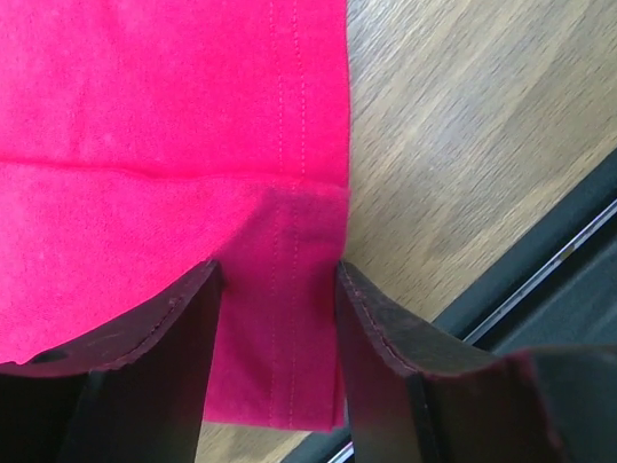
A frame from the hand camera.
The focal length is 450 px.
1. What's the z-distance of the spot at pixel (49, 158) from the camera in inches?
5.8 inches
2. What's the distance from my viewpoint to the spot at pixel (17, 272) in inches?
6.2 inches
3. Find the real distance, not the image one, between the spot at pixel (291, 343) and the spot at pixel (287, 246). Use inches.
1.4 inches
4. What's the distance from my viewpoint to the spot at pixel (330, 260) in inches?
5.8 inches
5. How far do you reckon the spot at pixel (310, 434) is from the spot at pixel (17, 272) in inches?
4.8 inches
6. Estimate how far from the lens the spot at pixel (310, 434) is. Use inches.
6.6 inches
